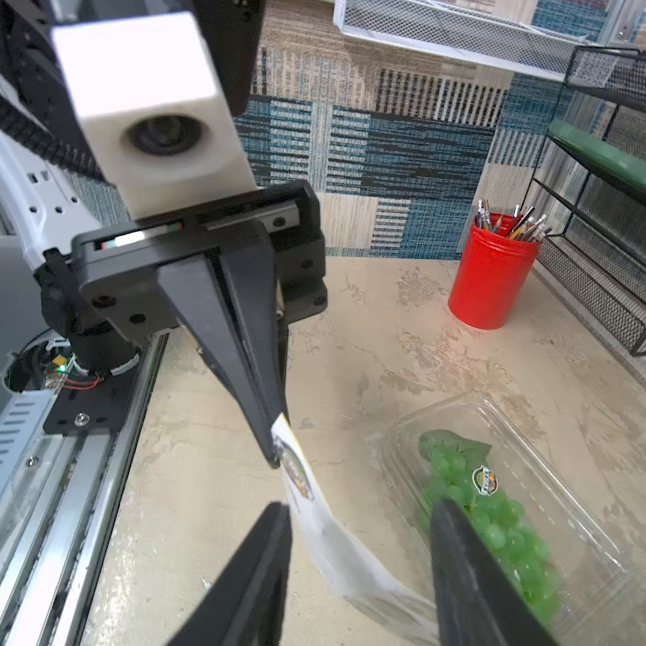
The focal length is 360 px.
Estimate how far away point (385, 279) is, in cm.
70.2
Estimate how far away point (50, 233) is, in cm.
34.1
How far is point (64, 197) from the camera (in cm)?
34.6
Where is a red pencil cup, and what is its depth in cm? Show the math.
Location: (494, 267)
Endpoints: (460, 262), (524, 281)
Size in the image = √((524 − 460)² + (281 − 262)²) = 67 px
Actual size ≈ 10.3 cm
Distance = focal length × actual size / size in the image = 360 × 10.3 / 67 = 55.3 cm
